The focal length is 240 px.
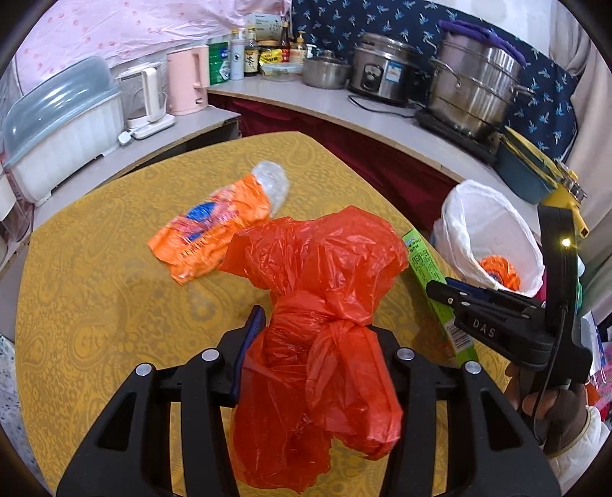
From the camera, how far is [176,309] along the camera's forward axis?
0.209 meters

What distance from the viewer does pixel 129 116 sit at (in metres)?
0.477

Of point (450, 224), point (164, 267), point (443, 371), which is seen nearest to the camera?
point (443, 371)

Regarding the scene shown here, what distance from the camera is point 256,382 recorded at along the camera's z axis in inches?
3.27

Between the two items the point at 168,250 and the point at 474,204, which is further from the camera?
the point at 474,204

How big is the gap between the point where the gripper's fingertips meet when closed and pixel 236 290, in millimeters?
124

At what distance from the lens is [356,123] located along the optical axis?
0.499 metres

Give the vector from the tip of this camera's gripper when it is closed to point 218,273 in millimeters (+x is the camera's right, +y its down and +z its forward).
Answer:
(-95, -7, 111)

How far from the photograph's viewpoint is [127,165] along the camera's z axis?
414mm

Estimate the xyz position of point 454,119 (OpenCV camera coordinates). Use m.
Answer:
(0.421, -0.368, 0.500)

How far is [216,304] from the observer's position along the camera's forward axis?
0.219 metres

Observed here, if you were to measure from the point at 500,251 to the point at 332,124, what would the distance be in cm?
53.9

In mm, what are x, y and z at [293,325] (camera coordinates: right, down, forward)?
(-6, 33, 95)

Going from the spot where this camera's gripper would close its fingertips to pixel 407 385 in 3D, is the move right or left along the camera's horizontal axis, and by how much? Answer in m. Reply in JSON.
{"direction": "right", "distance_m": 0.033}

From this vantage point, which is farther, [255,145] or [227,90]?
[227,90]

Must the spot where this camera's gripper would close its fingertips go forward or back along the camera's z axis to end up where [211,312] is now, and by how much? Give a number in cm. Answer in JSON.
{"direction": "forward", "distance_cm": 8.3}

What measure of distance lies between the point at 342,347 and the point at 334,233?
0.181 ft

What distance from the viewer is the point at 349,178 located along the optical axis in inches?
15.08

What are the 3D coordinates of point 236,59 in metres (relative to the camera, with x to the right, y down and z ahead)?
(-0.282, -0.757, 0.687)

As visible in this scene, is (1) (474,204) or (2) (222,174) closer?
(2) (222,174)

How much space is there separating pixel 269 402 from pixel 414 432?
59 millimetres

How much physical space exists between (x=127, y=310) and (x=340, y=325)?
0.785 feet

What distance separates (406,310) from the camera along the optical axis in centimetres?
23.6

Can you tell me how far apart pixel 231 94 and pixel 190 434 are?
84.2 centimetres

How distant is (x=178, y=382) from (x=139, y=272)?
0.734 feet

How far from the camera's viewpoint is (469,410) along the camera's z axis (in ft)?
0.146

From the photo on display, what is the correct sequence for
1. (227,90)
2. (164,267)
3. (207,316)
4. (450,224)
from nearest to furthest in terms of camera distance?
(207,316) → (164,267) → (450,224) → (227,90)
